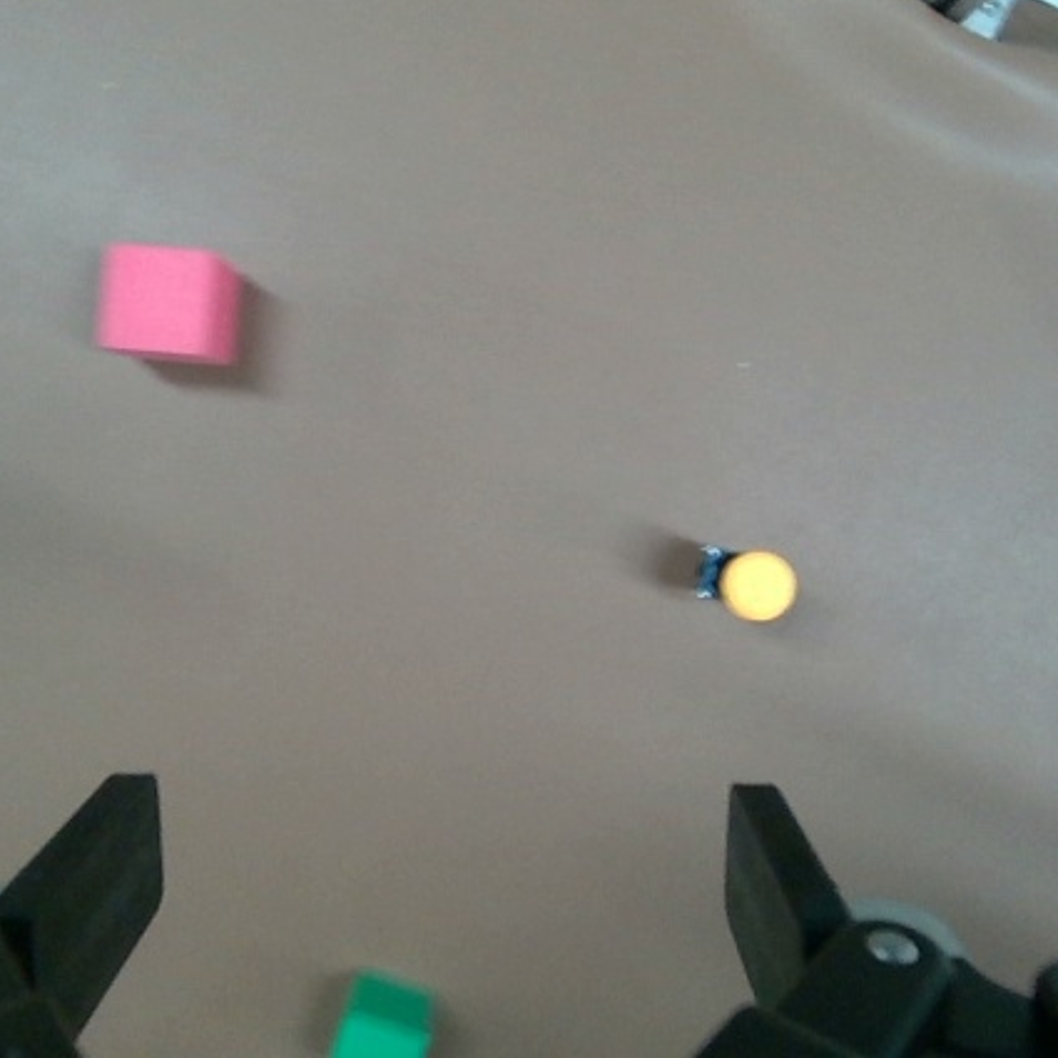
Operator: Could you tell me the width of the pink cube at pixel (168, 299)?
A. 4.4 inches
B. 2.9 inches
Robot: B
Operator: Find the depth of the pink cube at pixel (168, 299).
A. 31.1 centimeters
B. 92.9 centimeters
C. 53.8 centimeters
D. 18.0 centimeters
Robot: C
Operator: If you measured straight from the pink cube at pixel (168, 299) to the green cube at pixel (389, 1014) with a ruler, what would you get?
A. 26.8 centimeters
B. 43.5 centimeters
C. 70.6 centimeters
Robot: B
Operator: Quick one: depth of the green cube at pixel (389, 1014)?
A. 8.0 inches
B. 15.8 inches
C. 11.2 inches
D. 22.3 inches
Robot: D
